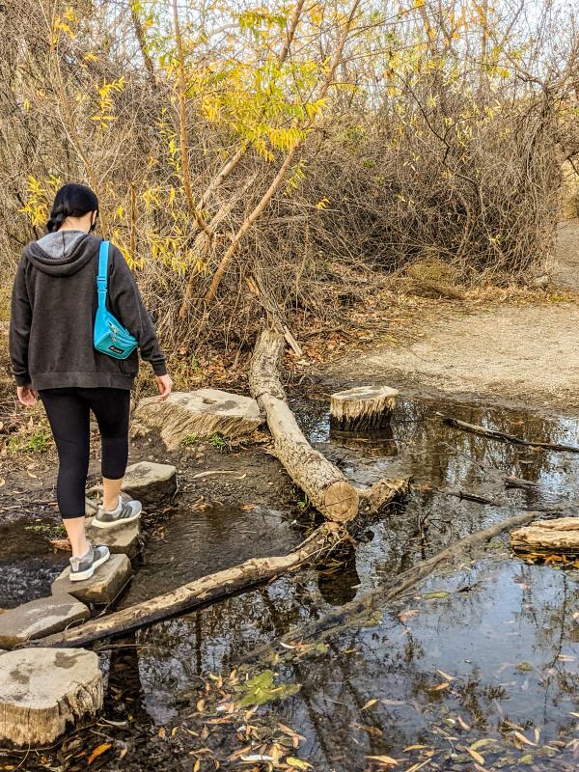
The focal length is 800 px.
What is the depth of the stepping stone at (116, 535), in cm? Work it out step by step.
Endpoints: (86, 534), (141, 534)
True span: about 31.6 cm
Span in pixels = 141 - 86 = 55 px
Depth = focal length * true span / span in pixels = 800 * 31.6 / 55 = 459.6 cm
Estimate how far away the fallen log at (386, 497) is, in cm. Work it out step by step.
Endpoints: (358, 505), (409, 482)
True span: about 37.0 cm
Span in pixels = sqrt((409 - 358)^2 + (505 - 482)^2) = 56 px
Depth = focal length * true span / span in pixels = 800 * 37.0 / 56 = 528.6 cm
